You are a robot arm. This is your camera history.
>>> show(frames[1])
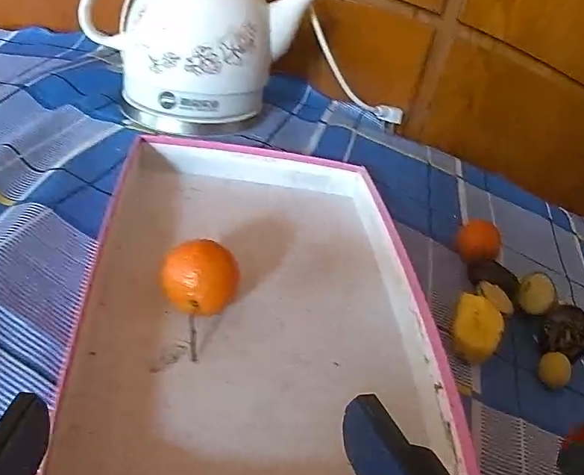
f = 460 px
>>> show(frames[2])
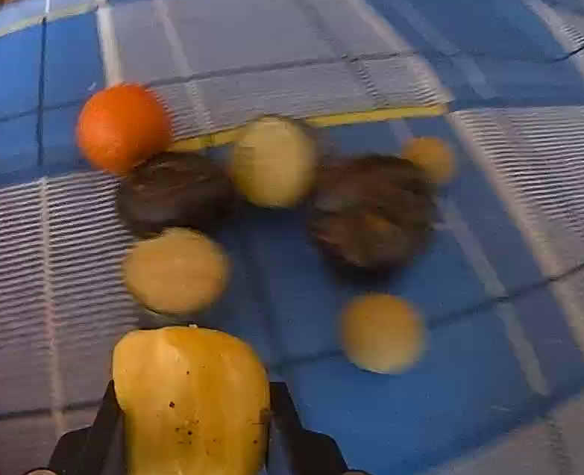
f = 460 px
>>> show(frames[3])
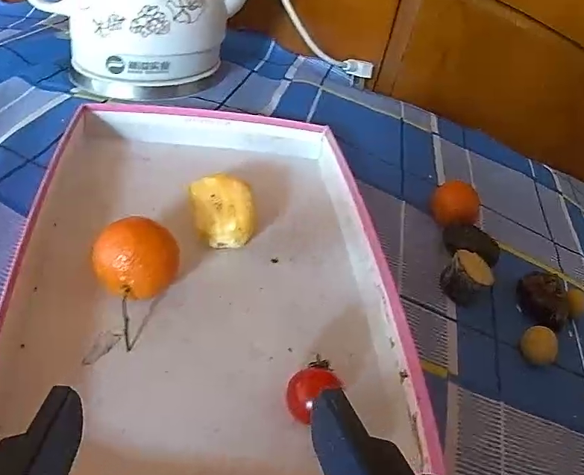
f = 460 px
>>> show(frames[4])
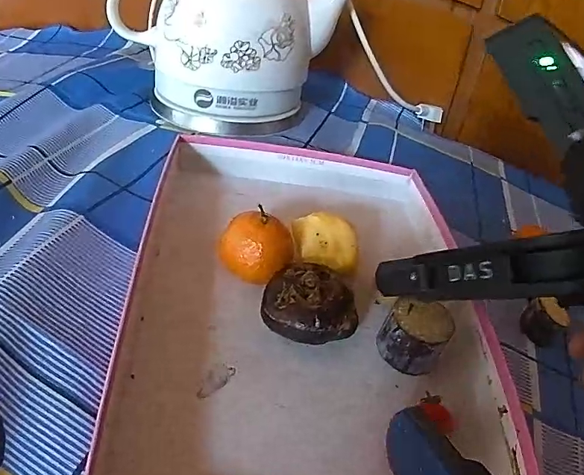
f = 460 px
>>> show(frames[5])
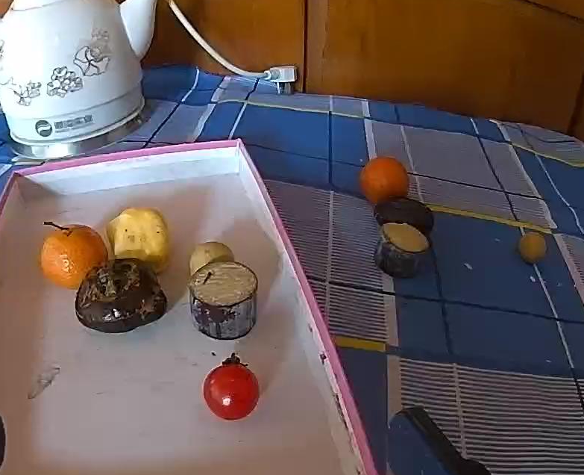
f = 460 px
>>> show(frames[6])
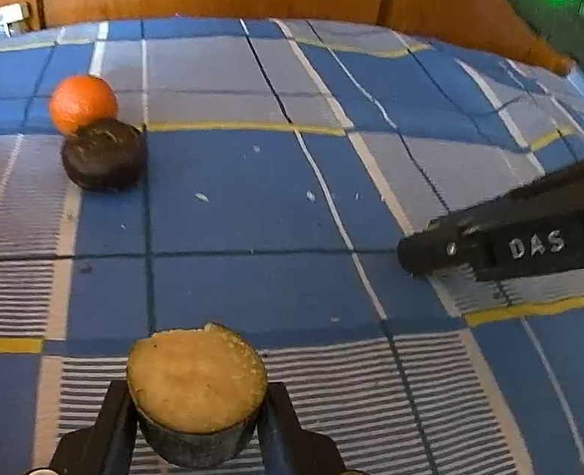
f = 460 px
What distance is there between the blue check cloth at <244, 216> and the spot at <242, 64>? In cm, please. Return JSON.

{"result_cm": 18.6}

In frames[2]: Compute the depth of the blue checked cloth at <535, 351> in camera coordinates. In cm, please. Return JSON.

{"result_cm": 16.7}

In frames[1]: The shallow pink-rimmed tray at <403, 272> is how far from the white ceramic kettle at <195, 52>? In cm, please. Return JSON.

{"result_cm": 26.1}

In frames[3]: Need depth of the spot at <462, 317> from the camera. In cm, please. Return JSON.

{"result_cm": 29.1}

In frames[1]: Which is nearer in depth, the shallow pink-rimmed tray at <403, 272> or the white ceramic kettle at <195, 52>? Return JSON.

{"result": "shallow pink-rimmed tray"}

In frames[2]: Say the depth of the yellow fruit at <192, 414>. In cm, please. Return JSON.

{"result_cm": 9.2}

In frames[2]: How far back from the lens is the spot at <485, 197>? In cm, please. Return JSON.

{"result_cm": 21.0}

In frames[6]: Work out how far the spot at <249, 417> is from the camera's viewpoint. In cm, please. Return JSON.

{"result_cm": 9.9}

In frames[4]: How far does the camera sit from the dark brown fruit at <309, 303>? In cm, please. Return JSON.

{"result_cm": 22.3}

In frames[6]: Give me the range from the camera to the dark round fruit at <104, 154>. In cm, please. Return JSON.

{"result_cm": 20.9}

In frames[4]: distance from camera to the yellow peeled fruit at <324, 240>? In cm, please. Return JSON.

{"result_cm": 26.8}

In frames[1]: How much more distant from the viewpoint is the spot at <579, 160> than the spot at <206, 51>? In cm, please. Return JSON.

{"result_cm": 16.3}

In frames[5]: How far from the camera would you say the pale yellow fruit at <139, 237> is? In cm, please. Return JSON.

{"result_cm": 26.8}

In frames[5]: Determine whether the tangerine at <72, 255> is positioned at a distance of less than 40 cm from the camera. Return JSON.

{"result": true}

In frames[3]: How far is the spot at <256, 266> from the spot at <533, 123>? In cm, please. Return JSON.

{"result_cm": 47.5}

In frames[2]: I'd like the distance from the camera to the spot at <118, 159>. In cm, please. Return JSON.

{"result_cm": 17.0}

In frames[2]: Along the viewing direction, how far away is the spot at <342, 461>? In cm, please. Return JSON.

{"result_cm": 8.4}

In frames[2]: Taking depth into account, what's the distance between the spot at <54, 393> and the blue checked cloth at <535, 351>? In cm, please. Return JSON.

{"result_cm": 18.5}

